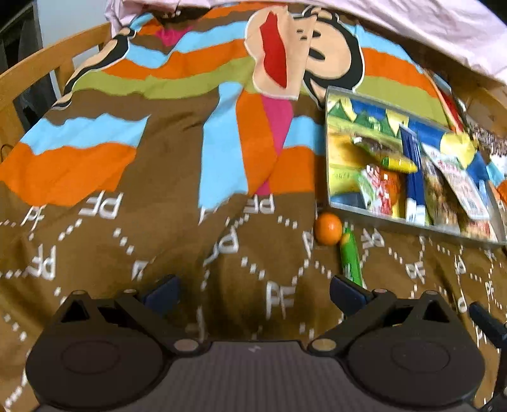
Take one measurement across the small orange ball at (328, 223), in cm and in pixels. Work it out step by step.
True size ≈ 3.6 cm
Opposite edges: (328, 212), (328, 245)
Size in pixels = 245 − 212 = 33 px
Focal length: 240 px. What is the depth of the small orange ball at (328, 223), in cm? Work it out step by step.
Distance = focal length × true size / size in pixels = 240 × 3.6 / 33 = 26.2 cm
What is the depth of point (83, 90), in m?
0.248
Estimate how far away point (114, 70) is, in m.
0.302
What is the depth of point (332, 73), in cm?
37.5
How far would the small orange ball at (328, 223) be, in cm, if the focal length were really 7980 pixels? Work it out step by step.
Distance = focal length × true size / size in pixels = 7980 × 3.6 / 33 = 870.5 cm
